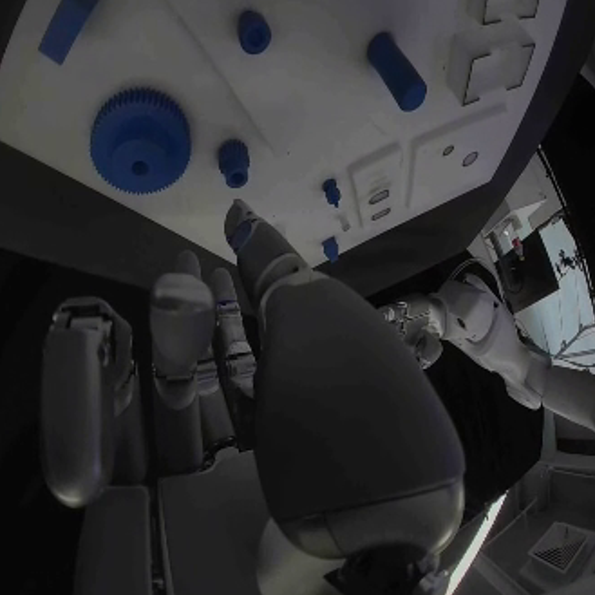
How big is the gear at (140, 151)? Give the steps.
True size ~ 5.3 cm
Endpoints: (140, 85), (140, 194)
Apparent size = 194 - 85 = 109 px
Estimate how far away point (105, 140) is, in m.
0.101
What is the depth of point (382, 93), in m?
0.125
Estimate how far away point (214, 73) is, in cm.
10.6
